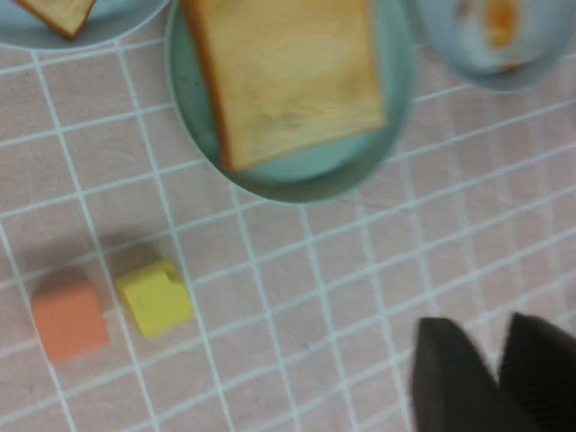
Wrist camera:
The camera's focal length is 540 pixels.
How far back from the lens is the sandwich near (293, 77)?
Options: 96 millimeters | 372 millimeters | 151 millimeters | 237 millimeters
372 millimeters
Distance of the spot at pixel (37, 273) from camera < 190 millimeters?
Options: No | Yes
No
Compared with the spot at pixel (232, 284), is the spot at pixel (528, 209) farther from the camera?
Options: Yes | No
Yes
